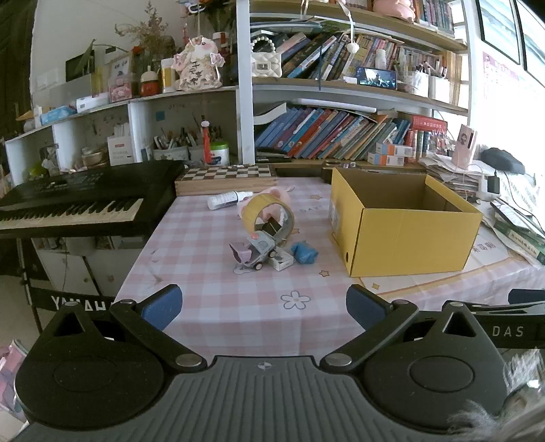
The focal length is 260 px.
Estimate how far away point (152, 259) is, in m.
0.423
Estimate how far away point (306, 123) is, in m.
0.833
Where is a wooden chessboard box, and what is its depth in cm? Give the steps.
Location: (213, 180)
Edge pixels: (175, 182), (277, 177)
Apparent size = √((277 - 175)² + (182 - 177)²) = 102 px
Real size ≈ 28.2 cm
Depth = focal length · real size / apparent size = 260 · 28.2 / 102 = 71.9 cm
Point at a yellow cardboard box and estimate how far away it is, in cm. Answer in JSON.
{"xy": [394, 223], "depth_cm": 32.8}
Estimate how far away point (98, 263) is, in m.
1.023
